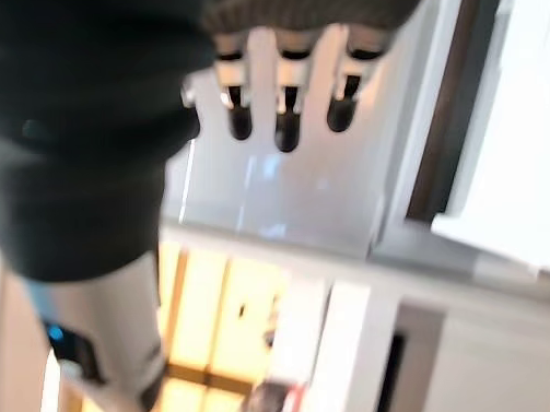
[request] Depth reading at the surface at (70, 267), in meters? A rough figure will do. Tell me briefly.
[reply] 0.06 m from the camera.
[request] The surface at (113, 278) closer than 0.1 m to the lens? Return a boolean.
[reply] True
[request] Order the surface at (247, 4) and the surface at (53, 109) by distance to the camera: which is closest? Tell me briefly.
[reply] The surface at (53, 109), it seems.
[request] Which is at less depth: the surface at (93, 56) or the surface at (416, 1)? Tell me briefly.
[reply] Going with the surface at (93, 56).
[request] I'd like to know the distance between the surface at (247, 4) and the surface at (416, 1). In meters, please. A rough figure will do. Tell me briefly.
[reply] About 0.04 m, straight-line.
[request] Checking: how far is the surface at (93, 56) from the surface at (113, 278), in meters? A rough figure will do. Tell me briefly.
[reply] About 0.04 m apart.
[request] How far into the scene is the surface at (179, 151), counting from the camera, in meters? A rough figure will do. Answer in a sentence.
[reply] The depth is 0.07 m.
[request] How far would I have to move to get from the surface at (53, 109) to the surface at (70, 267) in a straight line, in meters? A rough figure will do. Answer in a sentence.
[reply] That's roughly 0.03 m.
